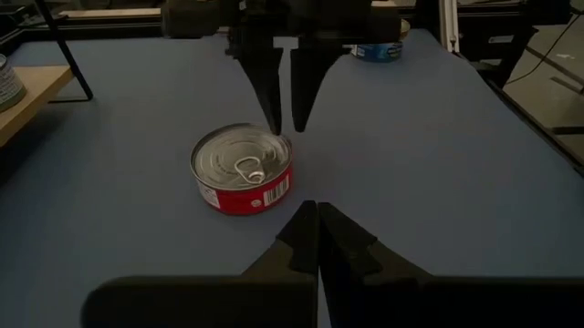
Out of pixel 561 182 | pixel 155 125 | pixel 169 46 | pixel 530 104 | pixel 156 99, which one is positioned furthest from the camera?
pixel 530 104

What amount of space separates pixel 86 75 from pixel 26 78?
4.14 inches

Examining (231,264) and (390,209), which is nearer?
(231,264)

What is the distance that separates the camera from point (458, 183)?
262mm

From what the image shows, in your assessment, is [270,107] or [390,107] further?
[390,107]

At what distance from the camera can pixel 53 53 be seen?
0.473 metres

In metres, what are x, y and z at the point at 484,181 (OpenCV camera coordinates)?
(0.172, 0.014, 0.264)

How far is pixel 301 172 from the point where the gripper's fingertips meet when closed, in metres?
0.166

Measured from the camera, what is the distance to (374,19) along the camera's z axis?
0.230 meters

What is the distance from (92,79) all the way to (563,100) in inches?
94.05

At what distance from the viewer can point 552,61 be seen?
213.2 centimetres

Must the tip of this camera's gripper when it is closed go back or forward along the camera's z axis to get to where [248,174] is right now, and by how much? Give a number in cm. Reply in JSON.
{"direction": "forward", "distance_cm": 12.3}

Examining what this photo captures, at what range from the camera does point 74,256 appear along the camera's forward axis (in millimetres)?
216

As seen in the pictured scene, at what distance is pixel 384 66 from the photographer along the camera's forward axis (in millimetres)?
430

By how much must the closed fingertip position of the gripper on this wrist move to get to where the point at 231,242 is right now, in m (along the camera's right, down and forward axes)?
(-0.058, 0.039, 0.114)

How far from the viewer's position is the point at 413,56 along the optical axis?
1.480 feet

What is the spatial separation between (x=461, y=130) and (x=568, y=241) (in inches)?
5.49

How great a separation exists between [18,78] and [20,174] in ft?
0.332

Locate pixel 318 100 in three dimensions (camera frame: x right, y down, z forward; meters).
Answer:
(0.031, -0.081, 0.364)

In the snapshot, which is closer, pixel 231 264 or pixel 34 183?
pixel 231 264

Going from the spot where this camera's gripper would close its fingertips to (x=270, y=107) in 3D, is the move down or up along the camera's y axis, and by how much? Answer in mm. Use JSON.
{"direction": "up", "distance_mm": 66}

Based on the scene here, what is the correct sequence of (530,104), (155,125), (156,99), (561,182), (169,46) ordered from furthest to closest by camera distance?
(530,104), (169,46), (156,99), (155,125), (561,182)

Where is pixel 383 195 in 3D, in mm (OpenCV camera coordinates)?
(77, 25, 254)

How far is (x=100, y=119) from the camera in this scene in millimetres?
341

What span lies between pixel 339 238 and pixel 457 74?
0.422m

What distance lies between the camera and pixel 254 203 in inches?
9.13

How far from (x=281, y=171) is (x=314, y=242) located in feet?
0.522
